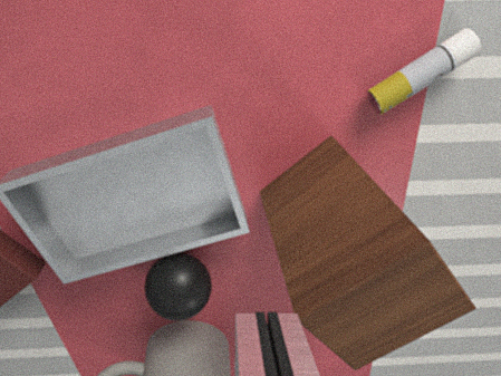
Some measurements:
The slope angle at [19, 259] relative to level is 89°.
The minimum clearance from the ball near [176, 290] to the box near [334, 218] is 5cm.
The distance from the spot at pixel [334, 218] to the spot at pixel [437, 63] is 9cm.
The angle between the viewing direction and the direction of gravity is 28°.
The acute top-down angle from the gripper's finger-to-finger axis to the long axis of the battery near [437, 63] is 34°.
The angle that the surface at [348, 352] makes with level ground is 0°.
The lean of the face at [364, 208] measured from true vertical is 0°.
